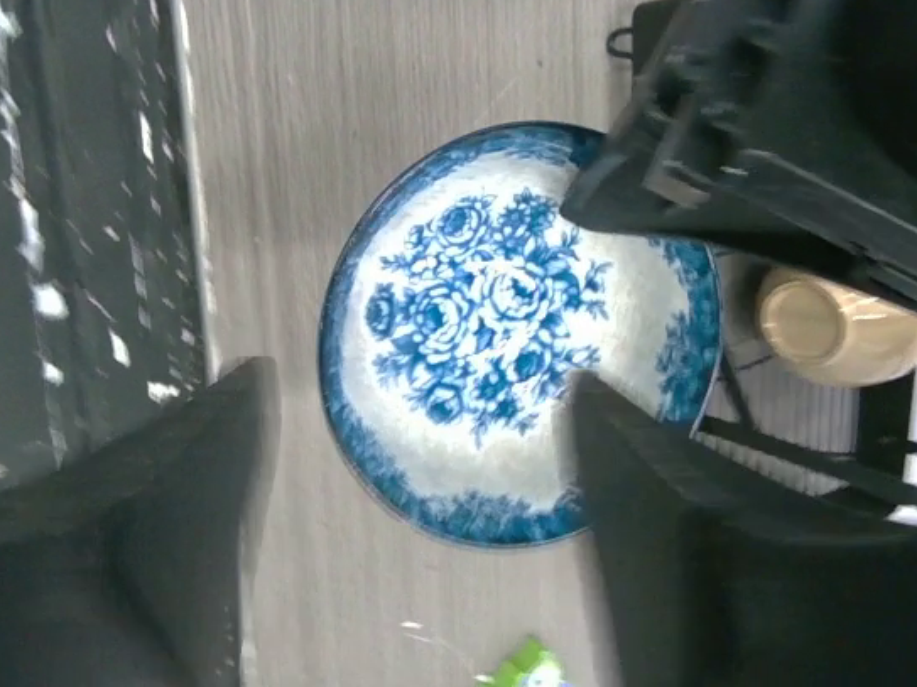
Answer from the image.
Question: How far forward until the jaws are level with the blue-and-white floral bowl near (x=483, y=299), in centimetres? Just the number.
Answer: 7

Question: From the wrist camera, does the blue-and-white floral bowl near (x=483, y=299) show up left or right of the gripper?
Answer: right

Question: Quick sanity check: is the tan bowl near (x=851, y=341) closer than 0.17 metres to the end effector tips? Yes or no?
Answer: No

